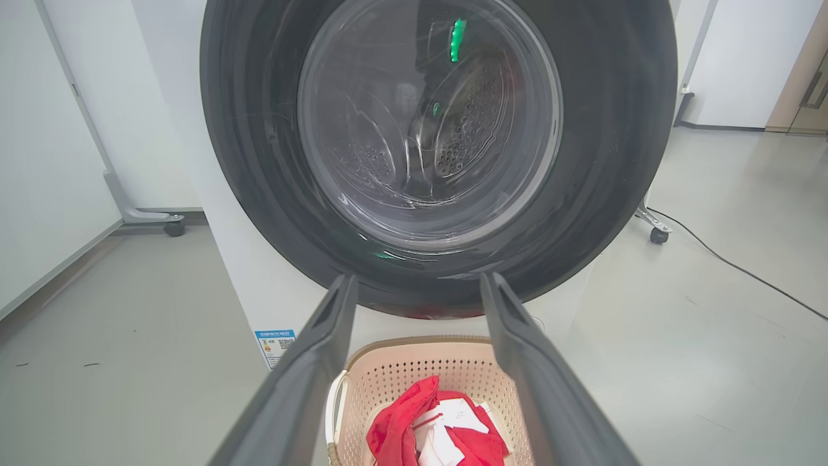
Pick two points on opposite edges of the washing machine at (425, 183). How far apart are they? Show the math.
Real size ≈ 51.7 cm
Edges: (193, 183), (649, 183)
Apparent size = 649 − 193 = 456 px
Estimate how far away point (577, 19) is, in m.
0.281
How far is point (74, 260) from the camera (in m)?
0.749
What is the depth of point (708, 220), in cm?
117.4
